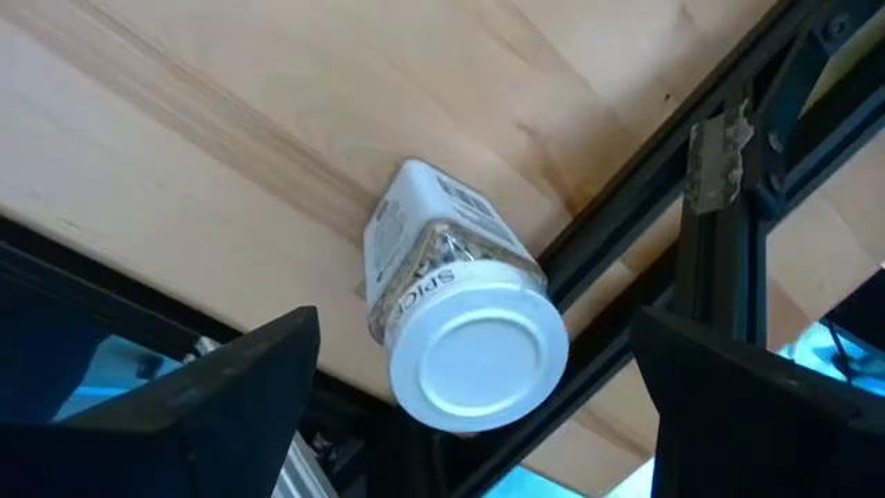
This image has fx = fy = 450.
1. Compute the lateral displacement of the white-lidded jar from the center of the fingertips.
Left 0.5 cm.
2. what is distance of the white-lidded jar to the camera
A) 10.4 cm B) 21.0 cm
A)
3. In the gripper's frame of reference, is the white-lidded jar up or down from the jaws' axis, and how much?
Up 0.5 cm.
